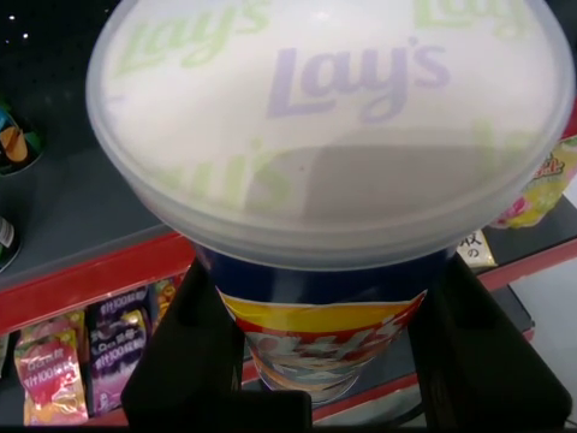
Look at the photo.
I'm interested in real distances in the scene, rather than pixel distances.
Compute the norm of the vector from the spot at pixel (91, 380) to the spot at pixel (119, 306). About 5.3 inches.
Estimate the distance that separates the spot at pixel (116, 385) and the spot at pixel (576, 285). About 50.7 inches.
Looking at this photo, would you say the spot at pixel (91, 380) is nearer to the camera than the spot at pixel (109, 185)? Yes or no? No.
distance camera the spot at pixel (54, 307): About 14.1 inches.
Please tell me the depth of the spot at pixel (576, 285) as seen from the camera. About 46.8 inches.
